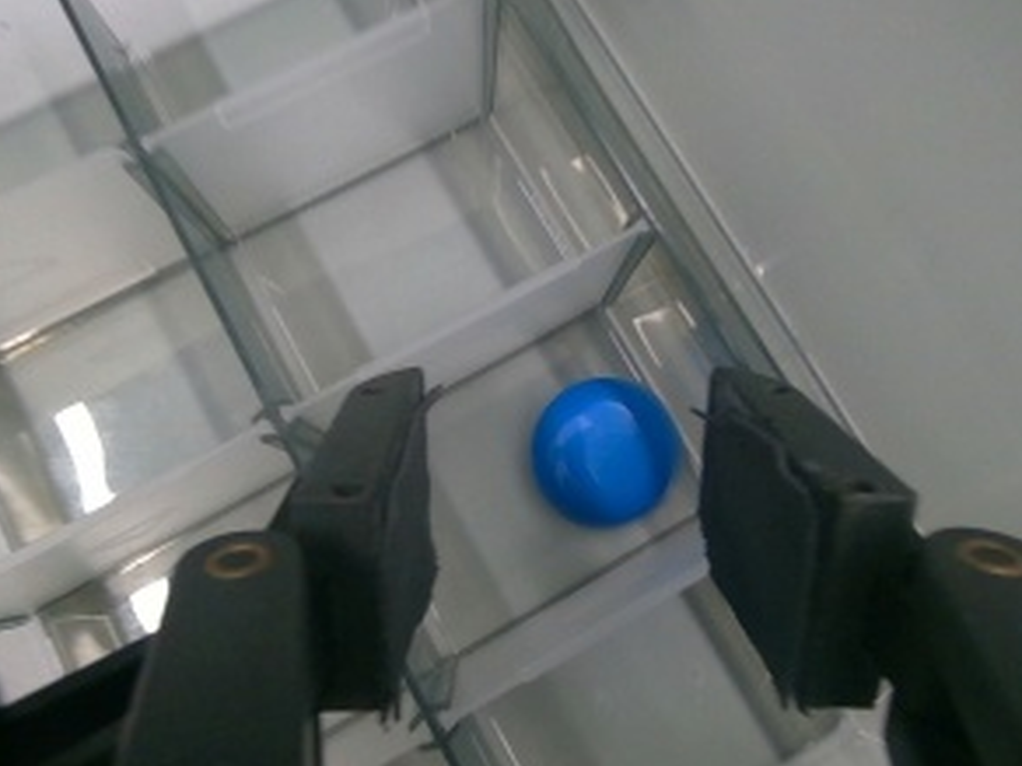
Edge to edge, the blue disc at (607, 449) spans 0.026 m.
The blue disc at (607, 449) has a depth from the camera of 0.135 m.
